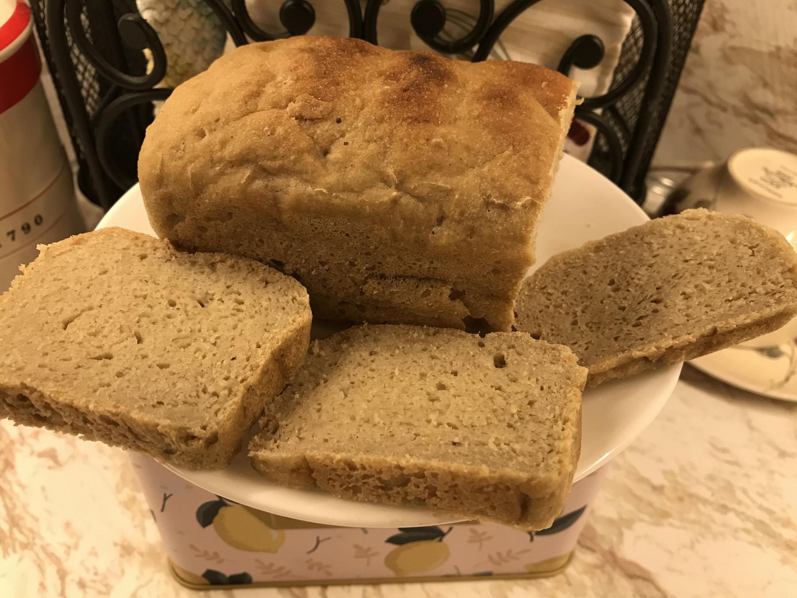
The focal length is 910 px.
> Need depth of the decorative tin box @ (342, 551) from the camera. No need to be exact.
Depth: 17 in.
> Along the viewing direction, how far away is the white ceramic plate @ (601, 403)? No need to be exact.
Estimated at 15 in.
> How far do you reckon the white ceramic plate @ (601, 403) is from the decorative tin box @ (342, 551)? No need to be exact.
About 5 in.
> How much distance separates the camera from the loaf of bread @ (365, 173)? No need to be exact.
Roughly 15 in from the viewpoint.
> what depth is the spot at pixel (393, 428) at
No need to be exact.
About 14 in.
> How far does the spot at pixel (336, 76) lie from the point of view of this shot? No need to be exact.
The spot at pixel (336, 76) sits about 15 in away.
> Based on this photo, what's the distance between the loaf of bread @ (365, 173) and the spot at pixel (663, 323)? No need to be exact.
approx 6 in
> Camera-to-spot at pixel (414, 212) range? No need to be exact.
I'd say 15 in.
